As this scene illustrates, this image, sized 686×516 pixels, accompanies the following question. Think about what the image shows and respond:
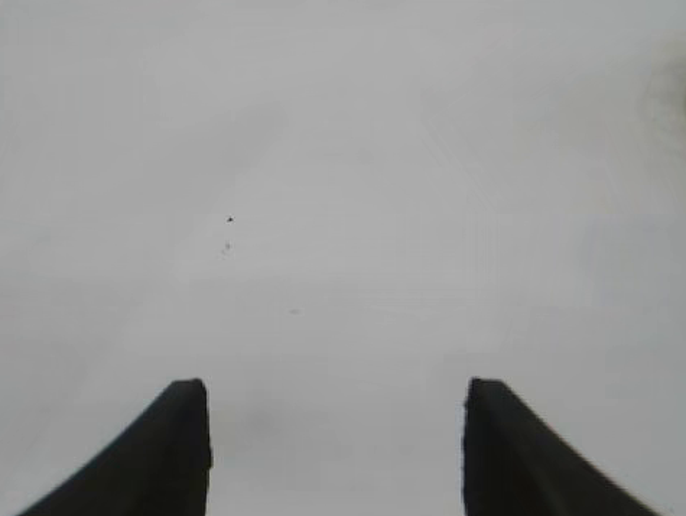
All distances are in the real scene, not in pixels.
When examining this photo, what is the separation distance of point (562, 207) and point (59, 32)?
36.7cm

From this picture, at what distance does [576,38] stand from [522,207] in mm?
162

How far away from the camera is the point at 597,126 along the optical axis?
0.47 meters

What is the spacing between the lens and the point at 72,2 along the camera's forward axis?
21.83 inches

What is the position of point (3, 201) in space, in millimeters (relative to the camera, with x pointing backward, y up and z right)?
(-441, 33, -200)

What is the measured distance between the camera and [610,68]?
504mm

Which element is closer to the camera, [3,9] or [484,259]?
[484,259]

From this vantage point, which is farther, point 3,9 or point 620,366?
point 3,9

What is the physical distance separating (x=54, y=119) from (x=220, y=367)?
0.713 feet

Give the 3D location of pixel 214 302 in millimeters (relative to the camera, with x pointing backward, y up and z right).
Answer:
(-398, -24, -69)

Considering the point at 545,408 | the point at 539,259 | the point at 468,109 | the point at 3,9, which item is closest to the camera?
the point at 545,408

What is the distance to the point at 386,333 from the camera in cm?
38.7

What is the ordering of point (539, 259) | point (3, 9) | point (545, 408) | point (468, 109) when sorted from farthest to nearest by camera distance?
point (3, 9)
point (468, 109)
point (539, 259)
point (545, 408)

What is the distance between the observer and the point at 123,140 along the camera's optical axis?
0.47 metres

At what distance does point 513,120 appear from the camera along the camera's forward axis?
476mm

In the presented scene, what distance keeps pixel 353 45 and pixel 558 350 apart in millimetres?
260

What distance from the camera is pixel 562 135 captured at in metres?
0.47

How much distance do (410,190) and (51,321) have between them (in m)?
0.21

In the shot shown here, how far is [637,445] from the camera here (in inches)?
13.82

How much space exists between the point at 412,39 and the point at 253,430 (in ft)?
0.99

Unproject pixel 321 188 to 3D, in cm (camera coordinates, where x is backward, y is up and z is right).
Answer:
(-44.5, 4.1, -1.3)

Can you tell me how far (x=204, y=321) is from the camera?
392mm
